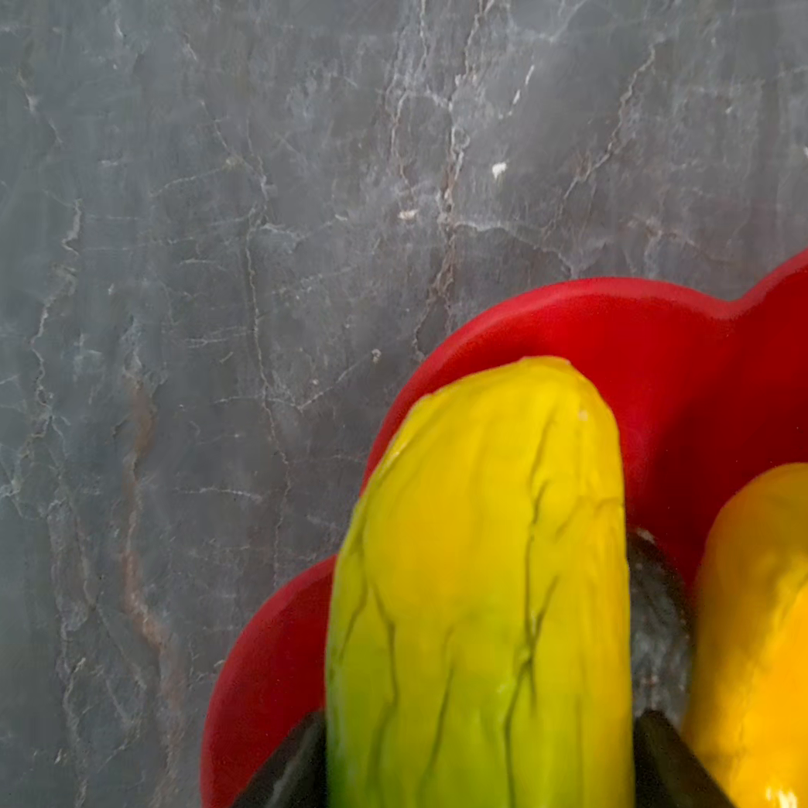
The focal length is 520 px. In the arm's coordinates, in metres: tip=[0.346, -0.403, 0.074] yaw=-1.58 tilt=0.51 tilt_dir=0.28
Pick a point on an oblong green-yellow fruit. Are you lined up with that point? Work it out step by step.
Oblong green-yellow fruit: pixel (482, 602)
Where the gripper would land: (470, 751)
Gap right in the image ≈ 0.005 m
Gap up in the image ≈ 0.030 m
Image right, in the arm's axes = (cos(yaw), sin(yaw)) = (cos(-1.58), sin(-1.58)) = (-0.009, -1.000)
Image up, in the arm's axes = (-sin(yaw), cos(yaw)) = (1.000, -0.009)
Move = gap right × image right + gap up × image up = 0.005 × (-0.009, -1.000) + 0.030 × (1.000, -0.009) = (0.030, -0.005) m
Goal = tip + move = (0.346, -0.403) + (0.030, -0.005) = (0.376, -0.408) m
Distance to move = √(0.030² + (-0.005)²) = 0.030 m
Lined up (within 0.02 m)? 0.030 ≥ 0.02, so no
